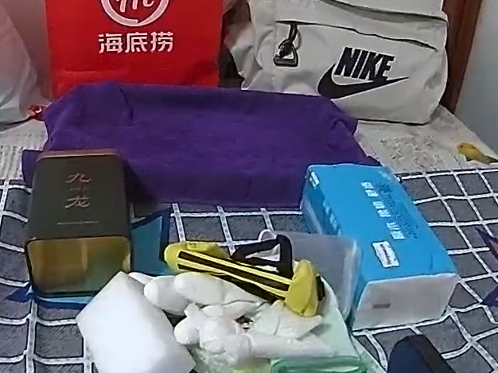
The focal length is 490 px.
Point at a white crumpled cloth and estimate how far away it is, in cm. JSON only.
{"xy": [234, 323], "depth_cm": 28.4}
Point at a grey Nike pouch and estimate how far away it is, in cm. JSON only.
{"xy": [345, 52], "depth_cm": 62.0}
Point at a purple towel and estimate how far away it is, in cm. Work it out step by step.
Position in the image: (202, 140)
Edge pixels: (45, 142), (370, 157)
Apparent span = √((370 - 45)² + (157 - 142)²) = 325 px
Physical span ≈ 35.1 cm
Distance from the camera = focal length · physical span / apparent span = 490 · 35.1 / 325 = 52.9 cm
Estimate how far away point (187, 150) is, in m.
0.555
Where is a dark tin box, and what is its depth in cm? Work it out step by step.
Position in the image: (79, 227)
Edge pixels: (25, 226), (130, 226)
Apparent span = 130 - 25 = 105 px
Physical span ≈ 7.8 cm
Distance from the camera = focal length · physical span / apparent span = 490 · 7.8 / 105 = 36.4 cm
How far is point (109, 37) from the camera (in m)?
0.595
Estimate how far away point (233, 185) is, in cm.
46.6
